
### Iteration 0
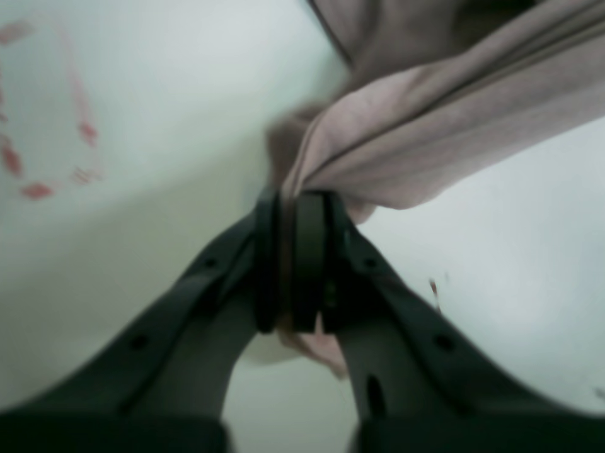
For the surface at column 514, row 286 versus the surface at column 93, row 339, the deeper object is the surface at column 93, row 339.

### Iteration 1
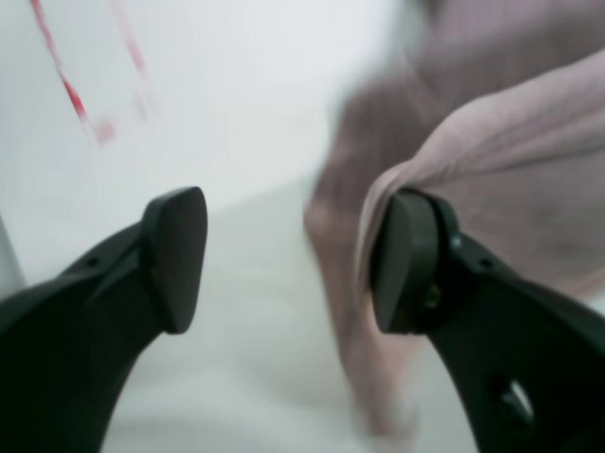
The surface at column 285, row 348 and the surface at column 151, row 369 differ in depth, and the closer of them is the surface at column 285, row 348.
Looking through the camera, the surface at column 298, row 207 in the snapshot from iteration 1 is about 25 cm away.
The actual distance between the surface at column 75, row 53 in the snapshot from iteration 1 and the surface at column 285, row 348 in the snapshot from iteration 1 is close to 31 cm.
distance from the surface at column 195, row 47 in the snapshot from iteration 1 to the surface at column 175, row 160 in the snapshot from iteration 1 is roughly 9 cm
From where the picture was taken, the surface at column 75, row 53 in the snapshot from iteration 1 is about 30 cm away.
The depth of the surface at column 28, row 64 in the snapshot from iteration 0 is 29 cm.
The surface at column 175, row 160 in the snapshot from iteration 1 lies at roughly 28 cm from the camera.
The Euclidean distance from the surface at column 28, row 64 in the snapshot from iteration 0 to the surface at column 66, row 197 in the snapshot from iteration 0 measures 12 cm.
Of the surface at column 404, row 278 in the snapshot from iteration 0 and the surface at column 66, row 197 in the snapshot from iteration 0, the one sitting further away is the surface at column 66, row 197 in the snapshot from iteration 0.
